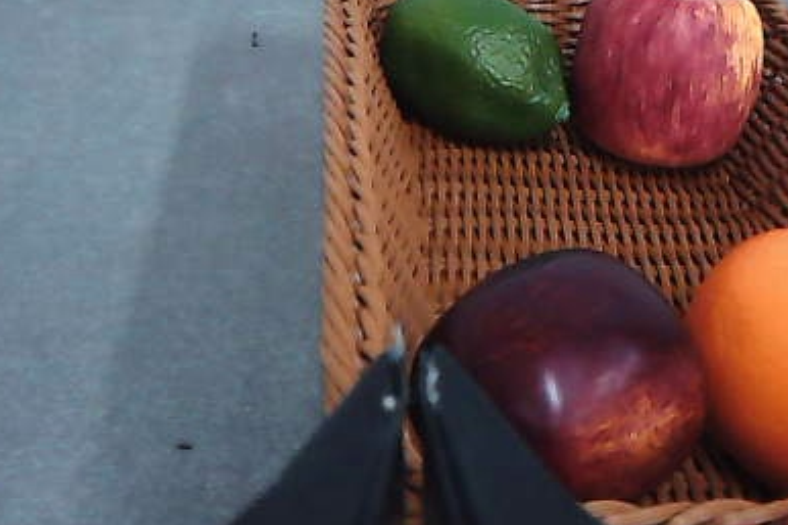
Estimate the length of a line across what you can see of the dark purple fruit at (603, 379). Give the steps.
Real size ≈ 5.8 cm
Opposite edges: (499, 272), (681, 460)
Size in the image = √((681 - 499)² + (460 - 272)²) = 262 px
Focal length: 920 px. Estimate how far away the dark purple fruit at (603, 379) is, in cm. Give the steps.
Distance = focal length × real size / size in the image = 920 × 5.8 / 262 = 20.4 cm
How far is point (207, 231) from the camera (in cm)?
33.4
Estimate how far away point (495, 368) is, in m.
0.202
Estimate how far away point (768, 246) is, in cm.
24.7
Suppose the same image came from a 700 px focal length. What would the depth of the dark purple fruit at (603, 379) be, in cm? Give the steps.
Distance = focal length × real size / size in the image = 700 × 5.8 / 262 = 15.5 cm
